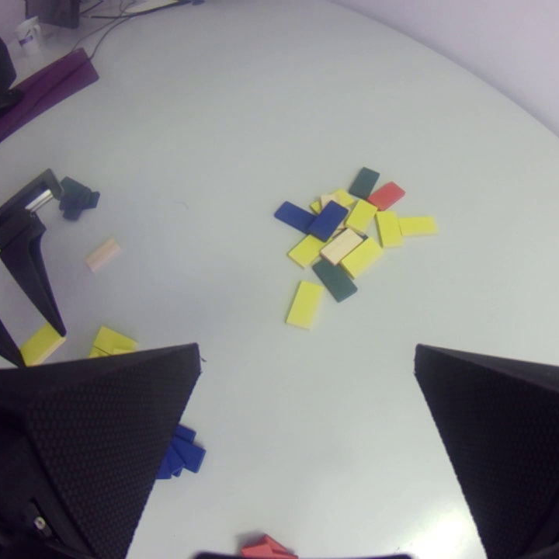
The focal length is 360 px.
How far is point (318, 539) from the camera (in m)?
0.211
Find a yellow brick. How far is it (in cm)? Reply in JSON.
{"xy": [310, 289], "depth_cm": 31.2}
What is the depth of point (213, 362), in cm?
28.0
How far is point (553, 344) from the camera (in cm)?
29.7
